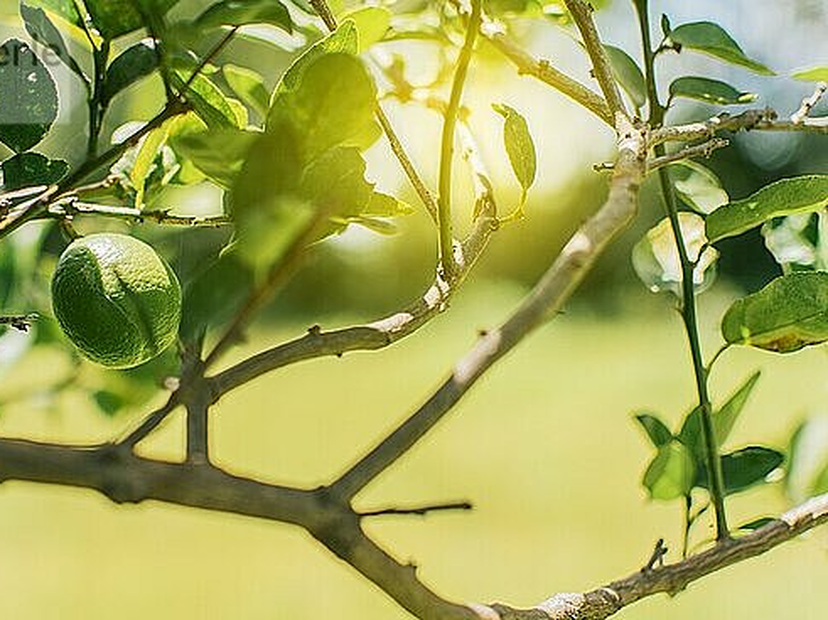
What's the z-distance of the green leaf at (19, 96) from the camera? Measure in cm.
Around 80 cm.
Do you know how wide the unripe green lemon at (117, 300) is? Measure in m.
About 0.05 m, judging by the image.
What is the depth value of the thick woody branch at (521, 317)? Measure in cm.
Somewhere near 68 cm.
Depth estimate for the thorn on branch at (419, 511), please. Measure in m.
I'd say 0.67 m.
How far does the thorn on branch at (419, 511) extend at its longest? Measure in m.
0.04 m, roughly.
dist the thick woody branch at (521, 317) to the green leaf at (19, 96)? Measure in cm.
About 24 cm apart.
